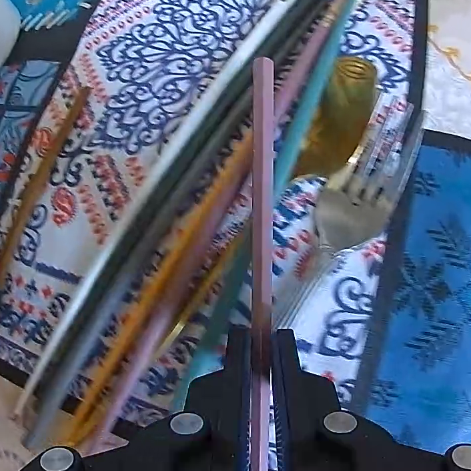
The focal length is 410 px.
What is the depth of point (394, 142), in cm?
14.6
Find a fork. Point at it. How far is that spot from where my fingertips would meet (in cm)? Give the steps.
Where the fingertips would meet: pixel (256, 355), depth ~ 12.9 cm
Fork: pixel (355, 202), depth ~ 14.4 cm
Ahead = object depth - fingertip depth = 14.4 - 12.9 = 1.5 cm
Right of the fingertips ~ 3.6 cm
Down from the fingertips ~ -5.0 cm
Straight-line distance = sqrt(ahead**2 + right**2 + down**2) = sqrt(1.5**2 + 3.6**2 + (-5.0)**2) = 6.3 cm
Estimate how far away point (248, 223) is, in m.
0.148
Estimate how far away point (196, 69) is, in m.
0.171
